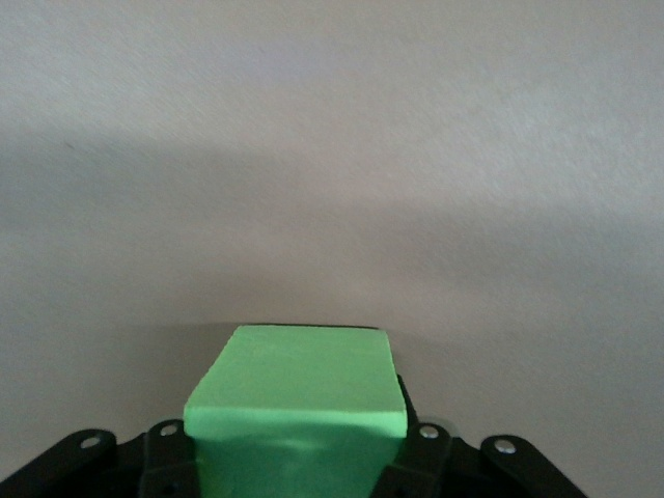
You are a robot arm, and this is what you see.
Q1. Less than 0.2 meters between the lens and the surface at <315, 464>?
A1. Yes.

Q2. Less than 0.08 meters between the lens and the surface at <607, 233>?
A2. No.

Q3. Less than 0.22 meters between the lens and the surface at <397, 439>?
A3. Yes.

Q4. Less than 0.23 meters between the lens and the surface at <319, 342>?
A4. Yes.

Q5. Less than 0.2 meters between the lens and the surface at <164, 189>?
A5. Yes.

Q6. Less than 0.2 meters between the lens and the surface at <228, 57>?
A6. Yes.

